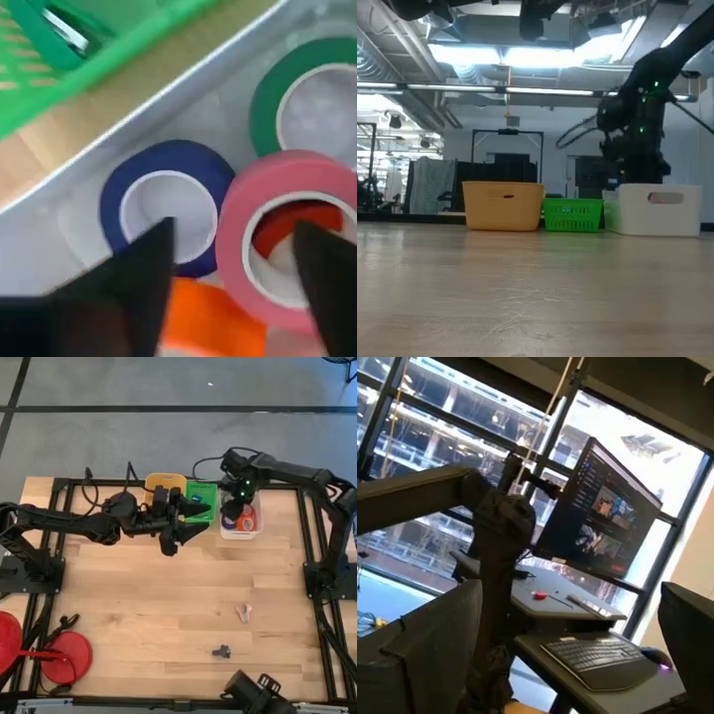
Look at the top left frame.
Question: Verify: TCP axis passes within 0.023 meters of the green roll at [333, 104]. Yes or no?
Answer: No.

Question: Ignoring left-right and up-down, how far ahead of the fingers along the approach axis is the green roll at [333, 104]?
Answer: 30 millimeters more.

